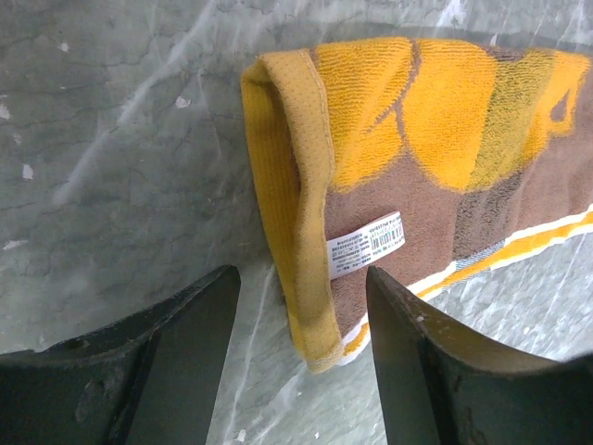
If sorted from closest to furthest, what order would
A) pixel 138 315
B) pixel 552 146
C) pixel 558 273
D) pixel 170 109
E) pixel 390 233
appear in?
pixel 138 315
pixel 170 109
pixel 390 233
pixel 552 146
pixel 558 273

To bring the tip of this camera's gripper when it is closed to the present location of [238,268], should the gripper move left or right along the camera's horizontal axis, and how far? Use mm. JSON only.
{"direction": "left", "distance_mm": 23}

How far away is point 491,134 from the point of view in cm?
19.2

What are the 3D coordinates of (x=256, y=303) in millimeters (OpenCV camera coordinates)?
(-16, 33, 165)

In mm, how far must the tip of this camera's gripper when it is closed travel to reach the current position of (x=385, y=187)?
54

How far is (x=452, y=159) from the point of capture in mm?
185

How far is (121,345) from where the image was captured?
0.247 ft

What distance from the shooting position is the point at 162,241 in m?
0.136

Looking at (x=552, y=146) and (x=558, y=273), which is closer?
(x=552, y=146)

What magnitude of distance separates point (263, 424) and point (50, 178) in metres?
0.141

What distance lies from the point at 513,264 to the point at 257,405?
202mm

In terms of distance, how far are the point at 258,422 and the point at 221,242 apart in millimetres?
94

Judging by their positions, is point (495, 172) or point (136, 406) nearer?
point (136, 406)

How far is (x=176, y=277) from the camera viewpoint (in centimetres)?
14.3

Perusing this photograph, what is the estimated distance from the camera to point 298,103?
120 mm

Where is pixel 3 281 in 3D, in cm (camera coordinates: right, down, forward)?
(-8.3, 1.7, 11.5)

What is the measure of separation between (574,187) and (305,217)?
0.233 meters

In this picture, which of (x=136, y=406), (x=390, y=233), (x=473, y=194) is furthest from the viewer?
(x=473, y=194)

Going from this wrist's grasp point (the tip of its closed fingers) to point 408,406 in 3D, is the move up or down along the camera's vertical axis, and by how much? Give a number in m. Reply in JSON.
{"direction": "down", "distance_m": 0.020}

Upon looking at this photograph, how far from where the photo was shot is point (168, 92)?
12.3 centimetres

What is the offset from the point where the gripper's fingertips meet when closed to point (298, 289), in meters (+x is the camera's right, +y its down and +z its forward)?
(0.000, 0.006, -0.003)

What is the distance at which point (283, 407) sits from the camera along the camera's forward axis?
0.629 feet

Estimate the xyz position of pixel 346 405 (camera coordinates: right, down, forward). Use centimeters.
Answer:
(2.8, 10.1, 21.9)

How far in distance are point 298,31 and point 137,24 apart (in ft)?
0.175

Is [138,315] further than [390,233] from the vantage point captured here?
No

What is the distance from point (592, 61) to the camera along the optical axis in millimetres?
222

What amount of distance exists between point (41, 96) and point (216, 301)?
74 millimetres
